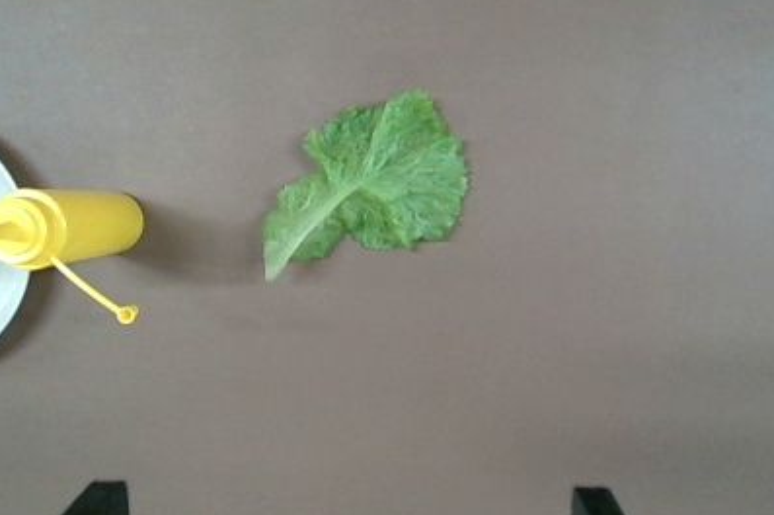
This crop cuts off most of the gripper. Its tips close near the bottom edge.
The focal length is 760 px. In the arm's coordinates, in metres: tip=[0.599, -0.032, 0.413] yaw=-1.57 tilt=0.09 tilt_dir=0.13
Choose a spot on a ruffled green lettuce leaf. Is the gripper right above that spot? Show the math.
Ruffled green lettuce leaf: pixel (367, 180)
Going straight down, the gripper lands at: (394, 293)
Error right in the picture ~ -0.019 m
Error up in the picture ~ 0.086 m
Picture right, in the arm's axes = (cos(yaw), sin(yaw)) = (cos(-1.57), sin(-1.57)) = (0.001, -1.000)
Picture up, in the arm's axes = (-sin(yaw), cos(yaw)) = (1.000, 0.001)
Move = error right * picture right + error up * picture up = -0.019 * (0.001, -1.000) + 0.086 * (1.000, 0.001) = (0.086, 0.019) m
Target = tip + move = (0.599, -0.032) + (0.086, 0.019) = (0.685, -0.013) m
Length of the move = sqrt(0.086**2 + 0.019**2) = 0.088 m
Lined up (within 0.02 m)? 0.088 >= 0.02, so no
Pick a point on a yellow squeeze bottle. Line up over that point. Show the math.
Yellow squeeze bottle: pixel (73, 229)
Going straight down, the gripper lands at: (394, 293)
Error right in the picture ~ -0.190 m
Error up in the picture ~ 0.054 m
Picture right, in the arm's axes = (cos(yaw), sin(yaw)) = (cos(-1.57), sin(-1.57)) = (0.001, -1.000)
Picture up, in the arm's axes = (-sin(yaw), cos(yaw)) = (1.000, 0.001)
Move = error right * picture right + error up * picture up = -0.190 * (0.001, -1.000) + 0.054 * (1.000, 0.001) = (0.054, 0.190) m
Target = tip + move = (0.599, -0.032) + (0.054, 0.190) = (0.653, 0.158) m
Length of the move = sqrt(0.054**2 + 0.190**2) = 0.198 m
Lined up before the move (within 0.02 m)? 0.198 >= 0.02, so no
